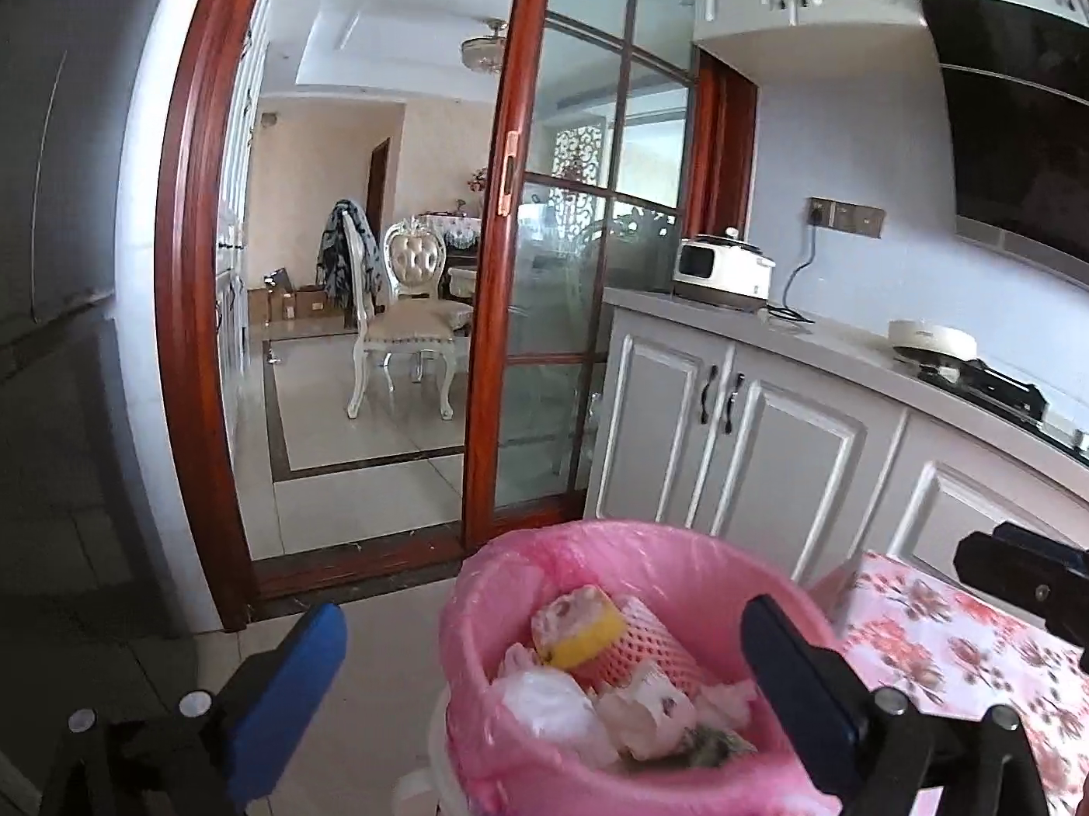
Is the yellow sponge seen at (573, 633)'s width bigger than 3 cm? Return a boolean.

true

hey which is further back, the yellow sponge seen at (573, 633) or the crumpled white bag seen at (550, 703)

the yellow sponge

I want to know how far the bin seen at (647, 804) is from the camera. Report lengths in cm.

16.7 cm

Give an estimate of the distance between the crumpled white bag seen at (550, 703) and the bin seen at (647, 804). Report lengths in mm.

86 mm

